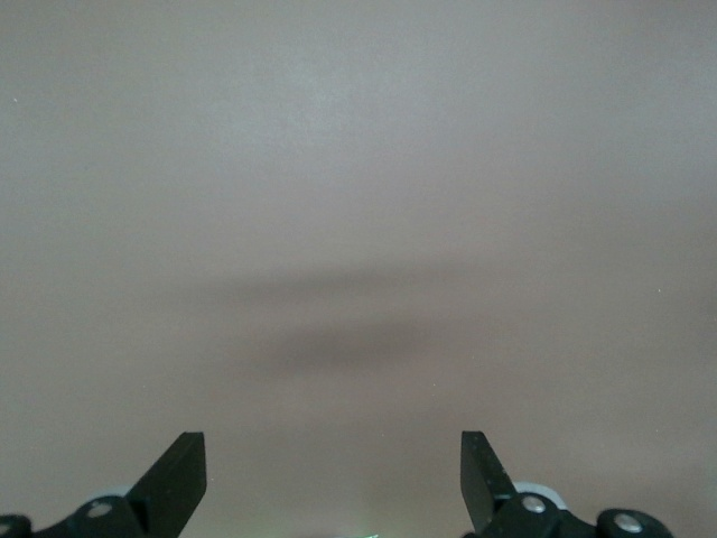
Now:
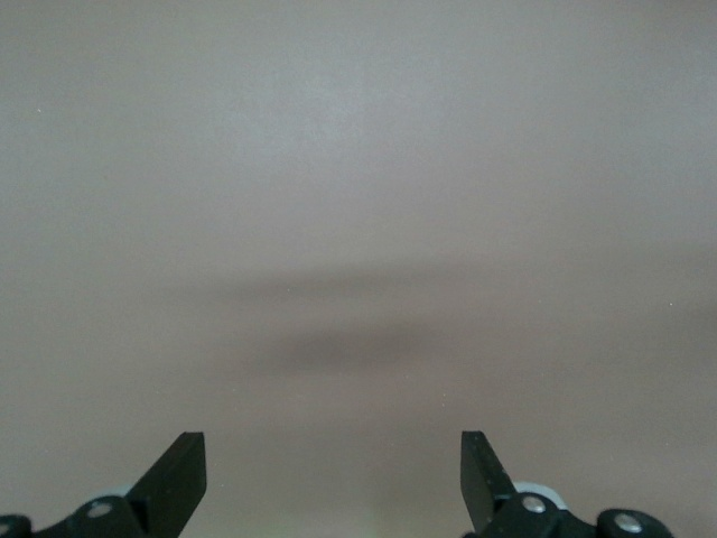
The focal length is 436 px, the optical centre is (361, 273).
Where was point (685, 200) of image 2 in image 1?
[671, 185]
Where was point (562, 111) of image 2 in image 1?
[548, 97]
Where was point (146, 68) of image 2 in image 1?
[124, 56]
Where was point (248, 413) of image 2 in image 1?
[235, 405]
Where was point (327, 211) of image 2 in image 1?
[312, 200]
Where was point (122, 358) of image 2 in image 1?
[106, 351]
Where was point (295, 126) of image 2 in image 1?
[278, 113]
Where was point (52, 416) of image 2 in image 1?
[35, 412]
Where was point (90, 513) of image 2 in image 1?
on the gripper
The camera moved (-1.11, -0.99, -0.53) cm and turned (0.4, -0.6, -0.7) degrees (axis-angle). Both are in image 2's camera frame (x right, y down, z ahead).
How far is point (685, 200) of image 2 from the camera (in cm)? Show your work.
Same point in image 1: (671, 185)
Lens distortion: small
Without the rotation = (671, 185) rotated by (-0.4, 0.6, 0.7) degrees = (679, 191)
Shift in y = 191 − 200 = -9 px, too small to triangulate
Estimated depth ≈ 57.1 cm
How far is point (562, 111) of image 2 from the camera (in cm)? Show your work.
Same point in image 1: (548, 97)
Lens distortion: small
Without the rotation = (548, 97) rotated by (-0.4, 0.6, 0.7) degrees = (555, 102)
Shift in y = 102 − 111 = -9 px, too small to triangulate
Estimated depth ≈ 53.7 cm
